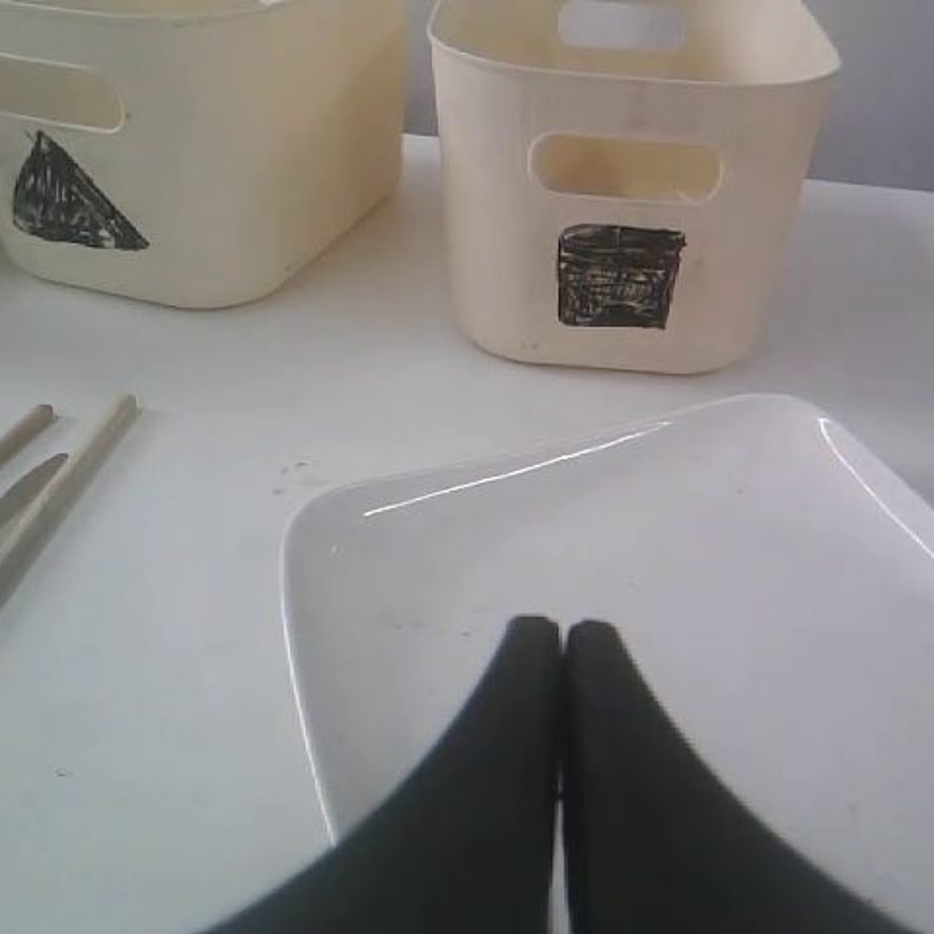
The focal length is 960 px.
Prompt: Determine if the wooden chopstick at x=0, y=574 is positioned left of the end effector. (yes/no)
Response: Yes

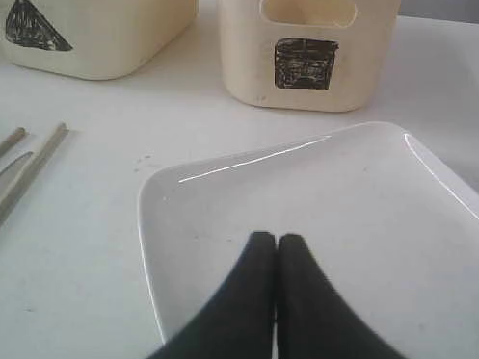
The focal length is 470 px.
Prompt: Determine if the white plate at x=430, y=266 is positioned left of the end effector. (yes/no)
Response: No

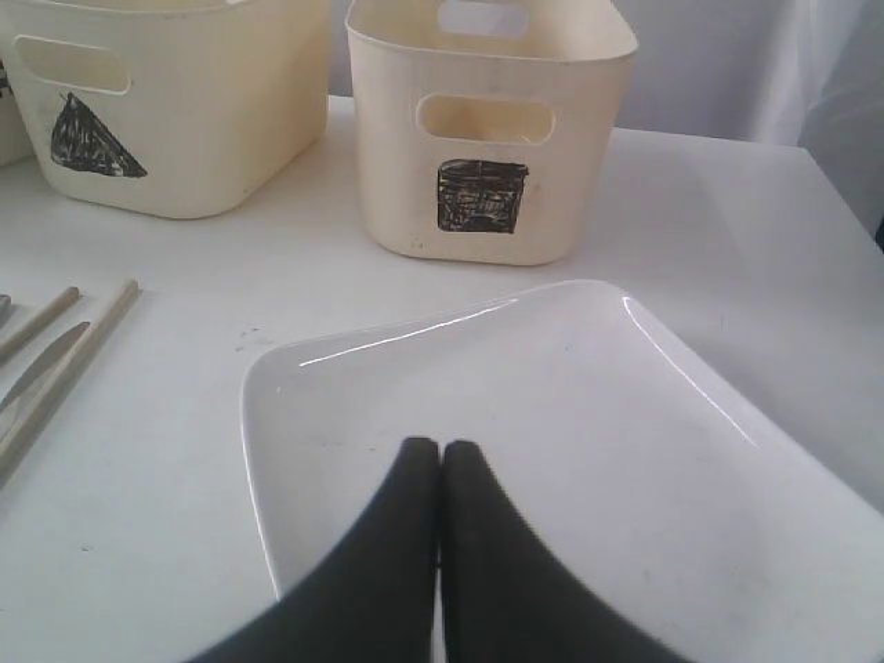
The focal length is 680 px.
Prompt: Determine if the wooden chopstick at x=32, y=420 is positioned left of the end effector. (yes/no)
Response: Yes

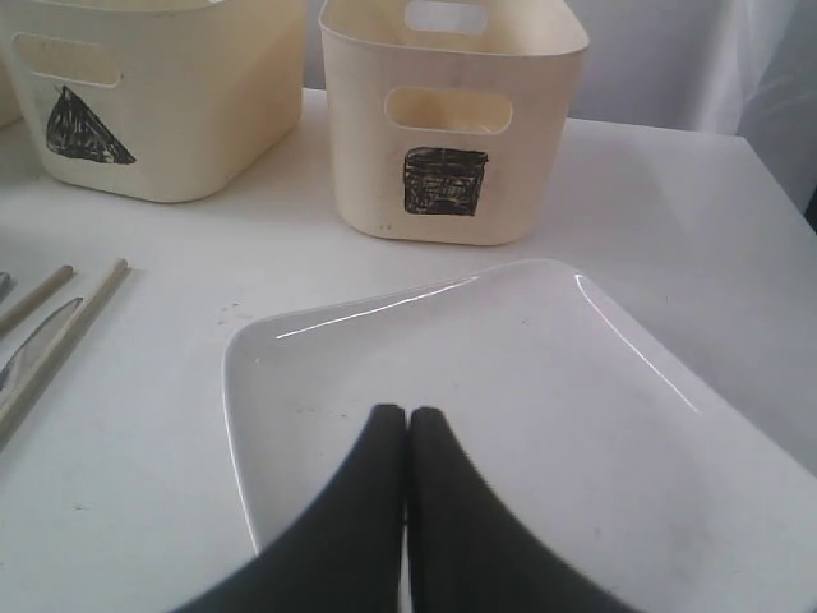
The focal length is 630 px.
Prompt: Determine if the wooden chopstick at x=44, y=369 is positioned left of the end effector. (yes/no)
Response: Yes

